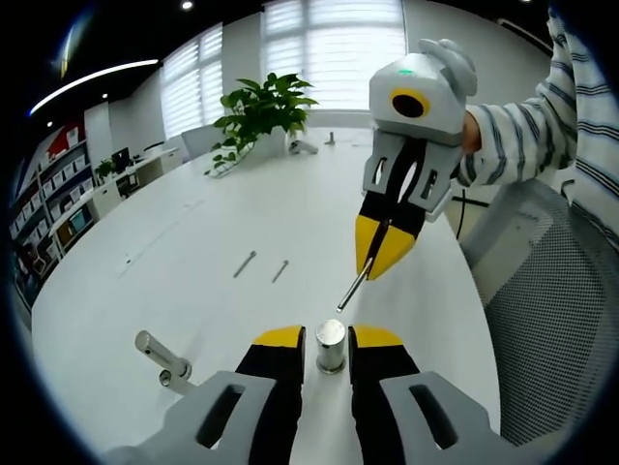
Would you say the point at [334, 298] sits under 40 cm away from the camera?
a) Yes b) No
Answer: a
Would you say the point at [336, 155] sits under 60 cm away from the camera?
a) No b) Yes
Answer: a
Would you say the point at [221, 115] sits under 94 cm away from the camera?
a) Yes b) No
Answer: b
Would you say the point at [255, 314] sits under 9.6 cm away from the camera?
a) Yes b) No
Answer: b
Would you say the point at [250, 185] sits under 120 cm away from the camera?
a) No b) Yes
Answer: b
